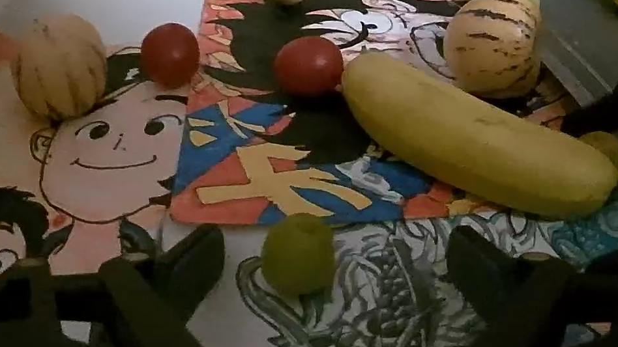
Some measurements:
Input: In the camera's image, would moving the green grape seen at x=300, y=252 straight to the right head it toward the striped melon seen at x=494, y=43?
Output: yes
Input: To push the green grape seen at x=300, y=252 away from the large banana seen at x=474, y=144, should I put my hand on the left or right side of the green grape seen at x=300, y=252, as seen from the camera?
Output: right
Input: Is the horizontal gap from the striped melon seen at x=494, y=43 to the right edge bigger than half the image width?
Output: no
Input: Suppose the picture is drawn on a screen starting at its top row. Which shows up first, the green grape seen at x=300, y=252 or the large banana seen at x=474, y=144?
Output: the large banana
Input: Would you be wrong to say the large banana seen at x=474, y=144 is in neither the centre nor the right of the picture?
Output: yes
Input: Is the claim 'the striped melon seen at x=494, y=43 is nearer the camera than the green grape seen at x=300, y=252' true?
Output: no
